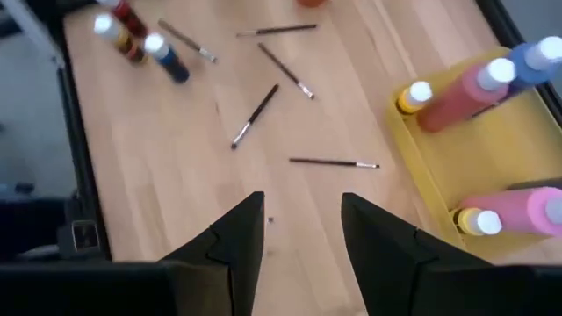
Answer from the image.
### What forward distance along the gripper's pointing direction separates the fingertips from the tall pink bottle located at column 528, row 209? A rough figure will do. Reply in plain English.
The remaining forward travel before the fingers are even with the tall pink bottle located at column 528, row 209 is 162 mm.

### Which horizontal and vertical shift centers the end effector on the thin paintbrush located at column 266, row 51? A rough figure will do. Reply in plain English.
The gripper is lined up with the thin paintbrush located at column 266, row 51 once it moves 35 mm to the left and 52 mm up.

### Please give the horizontal and the vertical move that line up the jaws with the small yellow paint bottle located at column 416, row 96. A rough figure will do. Reply in plain English.
Aligning the claw with the small yellow paint bottle located at column 416, row 96 in the end effector's frame takes 162 mm to the right and 0 mm up.

### Measure the sideways offset of the tall pink bottle located at column 528, row 209 from the jaws. A rough figure will do. Reply in plain English.
The left/right displacement of the tall pink bottle located at column 528, row 209 relative to the tool tip is 249 mm to the right.

### Does the TCP fall short of the thin paintbrush located at column 266, row 51 after 760 mm along its heading? Write 1 for yes and 0 for no.
0

### Determine if the end effector, advanced 600 mm along its pointing direction, would still be short of the small yellow paint bottle located at column 416, row 96. Write 1 for yes and 0 for no.
0

### According to the camera on the gripper, do we move up or down to point at the tall pink bottle located at column 528, row 209? Reply in plain English.
Judging by the wrist camera, the tool tip reaches alignment with the tall pink bottle located at column 528, row 209 by moving down.

